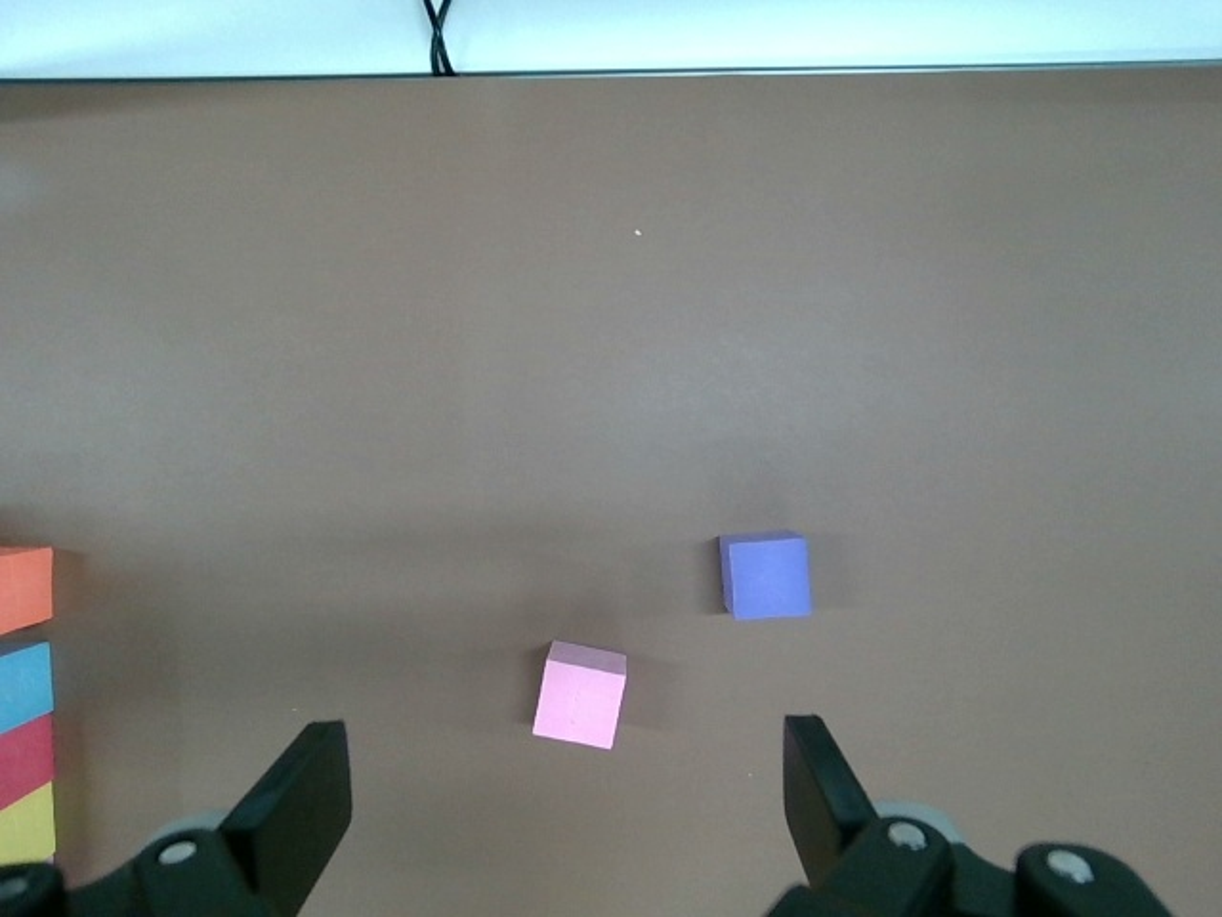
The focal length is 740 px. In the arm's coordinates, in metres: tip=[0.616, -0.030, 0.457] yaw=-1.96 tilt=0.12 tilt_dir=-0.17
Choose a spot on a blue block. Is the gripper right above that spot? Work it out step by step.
Blue block: at (766, 568)
Where the gripper would land: (612, 531)
Gap right in the picture ≈ 0.119 m
Gap up in the picture ≈ -0.025 m
Picture right, in the arm's axes = (cos(yaw), sin(yaw)) = (cos(-1.96), sin(-1.96)) = (-0.379, -0.925)
Picture up, in the arm's axes = (-sin(yaw), cos(yaw)) = (0.925, -0.379)
Move = gap right × picture right + gap up × picture up = 0.119 × (-0.379, -0.925) + (-0.025) × (0.925, -0.379) = (-0.068, -0.101) m
New position = tip + move = (0.616, -0.030) + (-0.068, -0.101) = (0.548, -0.131) m
Length of the move = √((-0.068)² + (-0.101)²) = 0.122 m
Lined up (within 0.02 m)? 0.122 ≥ 0.02, so no
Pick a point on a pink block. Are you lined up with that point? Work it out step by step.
Pink block: at (583, 677)
Where the gripper would land: (612, 531)
Gap right in the picture ≈ -0.023 m
Gap up in the picture ≈ -0.108 m
Picture right, in the arm's axes = (cos(yaw), sin(yaw)) = (cos(-1.96), sin(-1.96)) = (-0.379, -0.925)
Picture up, in the arm's axes = (-sin(yaw), cos(yaw)) = (0.925, -0.379)
Move = gap right × picture right + gap up × picture up = -0.023 × (-0.379, -0.925) + (-0.108) × (0.925, -0.379) = (-0.091, 0.062) m
New position = tip + move = (0.616, -0.030) + (-0.091, 0.062) = (0.525, 0.032) m
Length of the move = √((-0.091)² + 0.062²) = 0.110 m
Lined up (within 0.02 m)? 0.110 ≥ 0.02, so no
